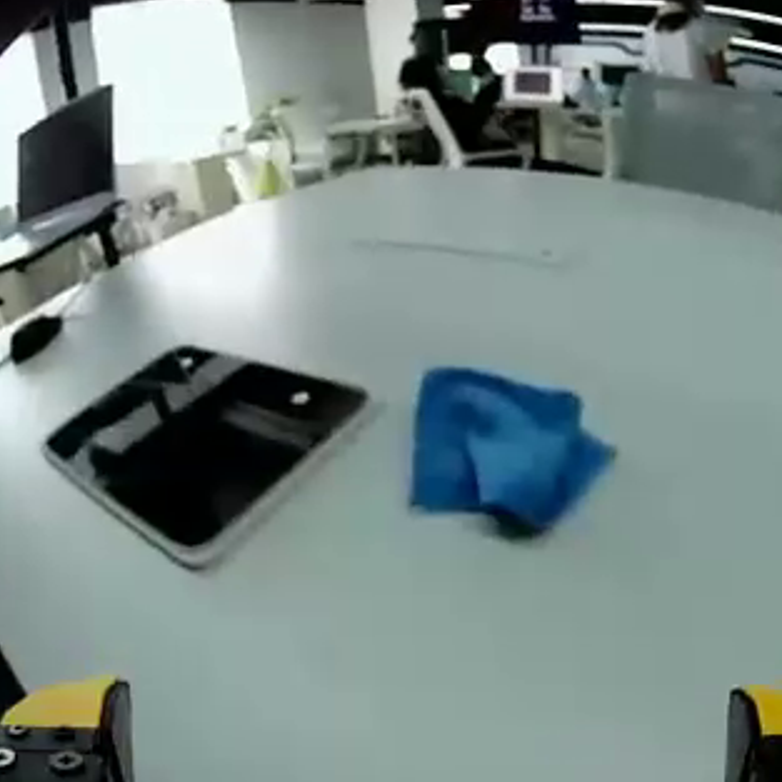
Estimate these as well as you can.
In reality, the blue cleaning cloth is 104 mm wide.
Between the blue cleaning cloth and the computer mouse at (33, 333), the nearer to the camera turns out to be the blue cleaning cloth.
